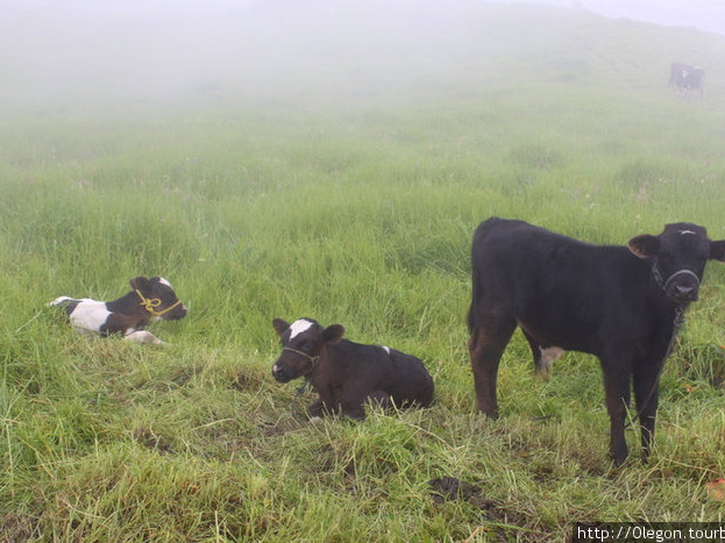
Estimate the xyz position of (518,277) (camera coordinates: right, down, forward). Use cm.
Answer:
(90, 3, 349)

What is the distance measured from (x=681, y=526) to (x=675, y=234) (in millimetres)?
1338

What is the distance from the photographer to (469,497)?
2.69m

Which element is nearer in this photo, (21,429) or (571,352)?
(21,429)

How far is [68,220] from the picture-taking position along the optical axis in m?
6.27

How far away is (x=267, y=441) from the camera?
127 inches

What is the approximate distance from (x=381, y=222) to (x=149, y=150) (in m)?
6.69

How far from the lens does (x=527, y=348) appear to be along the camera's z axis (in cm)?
468

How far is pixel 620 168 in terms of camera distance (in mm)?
9529

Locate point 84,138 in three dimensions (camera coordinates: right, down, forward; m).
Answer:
(-6.34, -3.03, 14.02)

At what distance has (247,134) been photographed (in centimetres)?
1372

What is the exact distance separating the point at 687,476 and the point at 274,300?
131 inches

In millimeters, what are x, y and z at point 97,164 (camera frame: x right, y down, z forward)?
(-4363, -1761, 10105)

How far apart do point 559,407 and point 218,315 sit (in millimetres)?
2728

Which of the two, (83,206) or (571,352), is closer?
(571,352)

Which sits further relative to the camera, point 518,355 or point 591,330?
point 518,355

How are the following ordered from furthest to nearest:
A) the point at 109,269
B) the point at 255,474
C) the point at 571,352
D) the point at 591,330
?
1. the point at 109,269
2. the point at 571,352
3. the point at 591,330
4. the point at 255,474

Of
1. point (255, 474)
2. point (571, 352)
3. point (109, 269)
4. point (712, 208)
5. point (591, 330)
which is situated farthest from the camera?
point (712, 208)

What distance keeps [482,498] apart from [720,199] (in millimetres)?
6899

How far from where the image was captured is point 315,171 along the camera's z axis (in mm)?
9687

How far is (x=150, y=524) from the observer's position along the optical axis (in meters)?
2.36

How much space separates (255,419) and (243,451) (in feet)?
1.25

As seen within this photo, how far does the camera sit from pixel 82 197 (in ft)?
23.8
